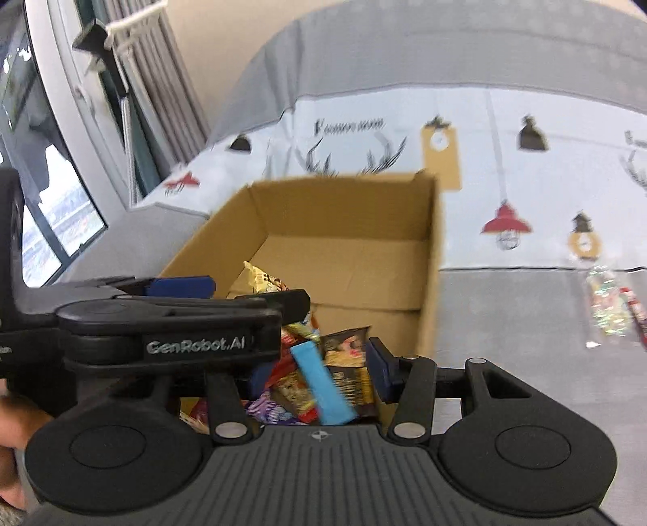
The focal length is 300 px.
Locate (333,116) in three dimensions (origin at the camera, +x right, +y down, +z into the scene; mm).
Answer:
(17, -278, 481)

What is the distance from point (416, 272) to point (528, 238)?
191 mm

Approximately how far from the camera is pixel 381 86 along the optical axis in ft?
1.469

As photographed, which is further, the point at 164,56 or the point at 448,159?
the point at 164,56

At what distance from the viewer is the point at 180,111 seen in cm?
81.1

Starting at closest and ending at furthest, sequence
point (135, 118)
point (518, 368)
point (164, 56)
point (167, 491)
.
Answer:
point (167, 491)
point (518, 368)
point (135, 118)
point (164, 56)

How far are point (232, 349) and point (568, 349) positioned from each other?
339 millimetres

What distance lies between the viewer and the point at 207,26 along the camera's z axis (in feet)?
2.167

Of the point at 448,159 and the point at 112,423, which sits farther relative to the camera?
the point at 448,159

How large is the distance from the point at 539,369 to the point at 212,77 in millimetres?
1108

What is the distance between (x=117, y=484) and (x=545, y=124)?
58.6 cm

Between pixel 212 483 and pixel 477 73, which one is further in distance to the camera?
pixel 477 73

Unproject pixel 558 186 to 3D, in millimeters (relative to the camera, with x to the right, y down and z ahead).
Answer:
(365, -136, 350)

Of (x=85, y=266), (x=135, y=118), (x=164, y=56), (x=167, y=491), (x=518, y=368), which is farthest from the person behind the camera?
(x=164, y=56)

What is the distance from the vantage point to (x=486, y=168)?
0.396 meters

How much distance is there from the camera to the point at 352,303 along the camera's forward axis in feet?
1.146

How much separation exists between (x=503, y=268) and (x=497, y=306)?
0.235 feet

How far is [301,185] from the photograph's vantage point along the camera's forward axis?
1.331 ft

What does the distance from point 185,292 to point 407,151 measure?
0.393 metres

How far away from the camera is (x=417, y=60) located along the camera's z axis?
418 millimetres

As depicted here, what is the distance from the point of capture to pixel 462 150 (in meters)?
0.407

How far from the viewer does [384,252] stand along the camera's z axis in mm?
400

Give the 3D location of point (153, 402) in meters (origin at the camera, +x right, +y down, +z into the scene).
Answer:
(-0.042, 0.032, 0.061)
